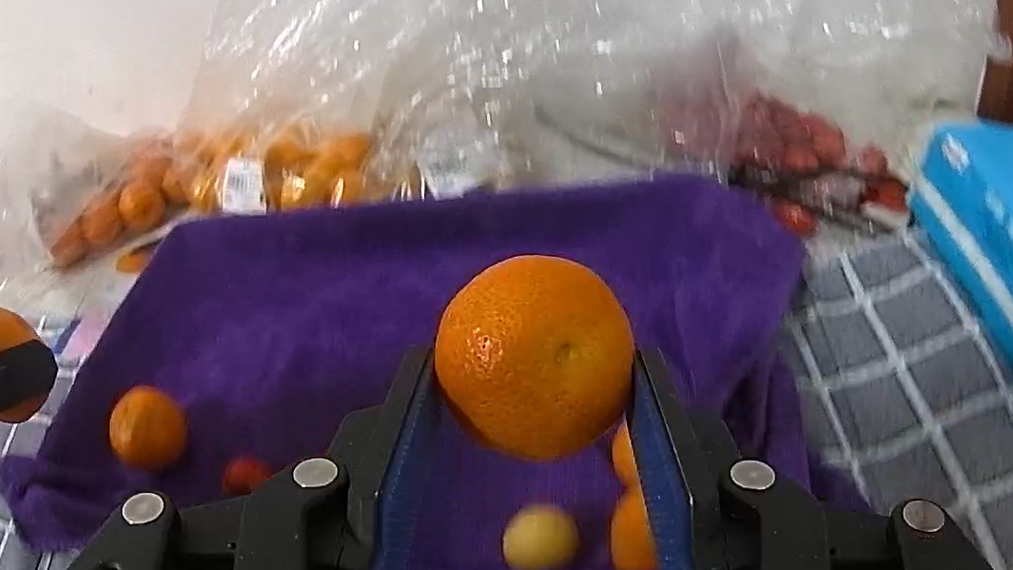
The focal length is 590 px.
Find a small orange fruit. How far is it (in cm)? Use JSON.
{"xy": [535, 341], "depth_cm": 10.2}
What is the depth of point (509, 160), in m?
0.335
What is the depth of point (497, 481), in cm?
21.2
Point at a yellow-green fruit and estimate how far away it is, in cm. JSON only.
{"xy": [541, 539], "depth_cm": 17.3}
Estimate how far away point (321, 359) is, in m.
0.274
